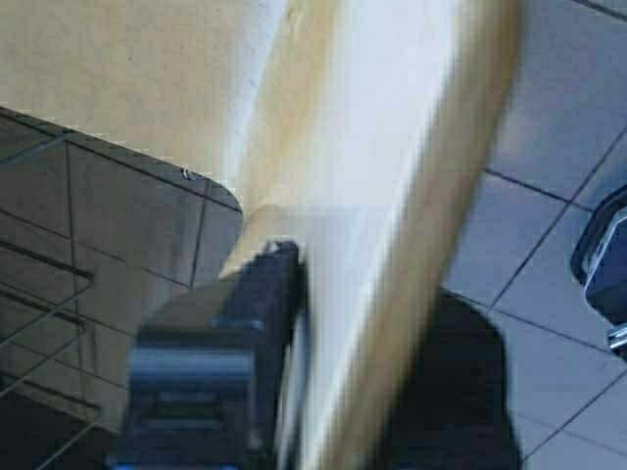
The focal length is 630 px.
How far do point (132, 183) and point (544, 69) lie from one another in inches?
28.00

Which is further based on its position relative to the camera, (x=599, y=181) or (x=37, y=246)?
(x=37, y=246)

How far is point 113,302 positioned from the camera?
1365 millimetres

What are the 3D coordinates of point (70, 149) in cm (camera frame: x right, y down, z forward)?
(-46.7, -12.3, 108.9)

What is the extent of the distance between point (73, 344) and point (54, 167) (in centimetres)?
56.8

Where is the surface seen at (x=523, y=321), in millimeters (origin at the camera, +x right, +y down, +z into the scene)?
(340, 189, 1157)

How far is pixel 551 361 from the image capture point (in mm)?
1217

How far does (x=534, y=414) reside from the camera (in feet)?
4.39

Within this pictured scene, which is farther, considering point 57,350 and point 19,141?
point 57,350

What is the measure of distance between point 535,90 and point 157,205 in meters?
0.68

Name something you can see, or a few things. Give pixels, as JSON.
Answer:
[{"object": "backrest", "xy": [392, 196]}]

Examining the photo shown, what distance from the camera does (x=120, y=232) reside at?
1.21 meters

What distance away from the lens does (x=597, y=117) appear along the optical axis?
86.9 centimetres

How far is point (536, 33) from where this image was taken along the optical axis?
2.664 ft

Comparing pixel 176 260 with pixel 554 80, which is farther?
pixel 176 260

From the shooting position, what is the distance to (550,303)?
1.11 meters

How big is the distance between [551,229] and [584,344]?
0.29 m

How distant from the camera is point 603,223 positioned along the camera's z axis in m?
0.96
